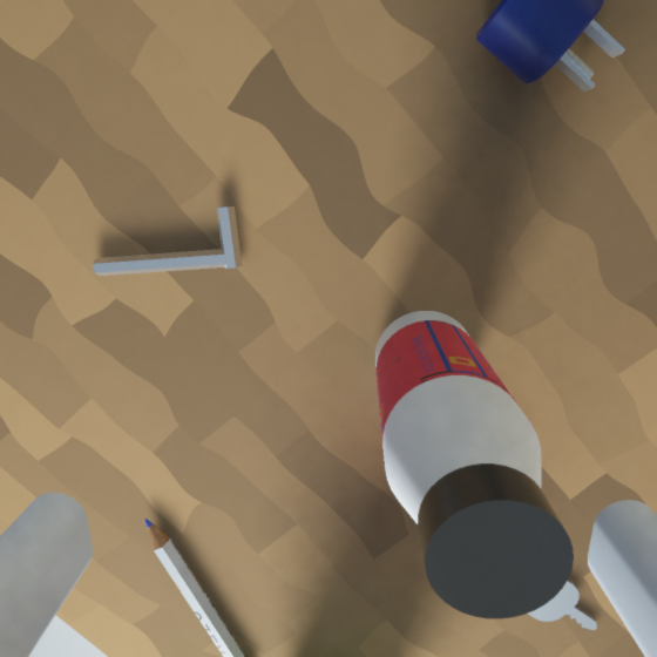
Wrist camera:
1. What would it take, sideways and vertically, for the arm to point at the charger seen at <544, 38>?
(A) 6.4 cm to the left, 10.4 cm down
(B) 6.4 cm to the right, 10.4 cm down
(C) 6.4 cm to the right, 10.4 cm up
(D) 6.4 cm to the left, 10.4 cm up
(C)
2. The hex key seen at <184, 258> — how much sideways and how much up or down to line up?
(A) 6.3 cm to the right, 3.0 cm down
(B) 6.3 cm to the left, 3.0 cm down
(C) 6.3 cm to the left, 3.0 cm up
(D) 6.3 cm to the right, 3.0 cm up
(C)
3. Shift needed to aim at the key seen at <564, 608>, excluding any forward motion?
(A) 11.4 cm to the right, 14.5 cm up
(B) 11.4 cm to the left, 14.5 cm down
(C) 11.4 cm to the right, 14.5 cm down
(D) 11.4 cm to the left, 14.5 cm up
(C)
